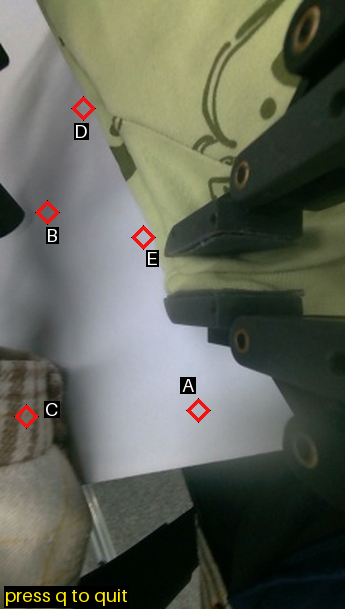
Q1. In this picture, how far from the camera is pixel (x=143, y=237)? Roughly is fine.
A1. 15 cm.

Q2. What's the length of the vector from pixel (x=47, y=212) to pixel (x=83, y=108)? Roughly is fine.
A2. 6 cm.

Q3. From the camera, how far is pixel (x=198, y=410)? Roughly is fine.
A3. 14 cm.

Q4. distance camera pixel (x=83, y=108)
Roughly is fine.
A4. 16 cm.

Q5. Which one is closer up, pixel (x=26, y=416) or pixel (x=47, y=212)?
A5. Pixel (x=26, y=416).

